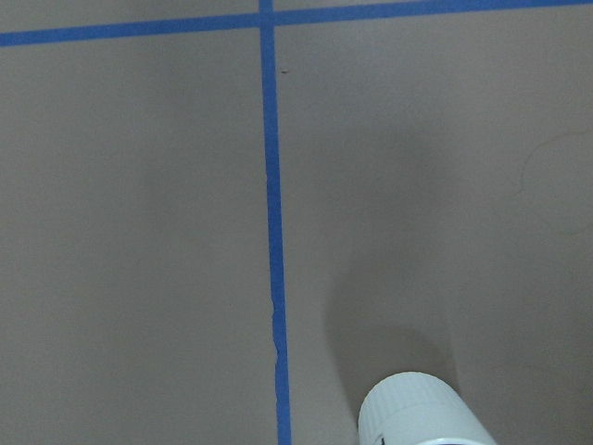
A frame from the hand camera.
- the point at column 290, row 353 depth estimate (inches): 12.1
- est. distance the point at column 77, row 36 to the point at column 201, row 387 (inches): 10.6
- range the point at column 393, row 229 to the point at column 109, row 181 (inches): 8.1
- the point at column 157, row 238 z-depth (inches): 12.2
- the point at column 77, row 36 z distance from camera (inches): 12.1
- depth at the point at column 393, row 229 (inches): 11.8
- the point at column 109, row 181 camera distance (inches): 12.2
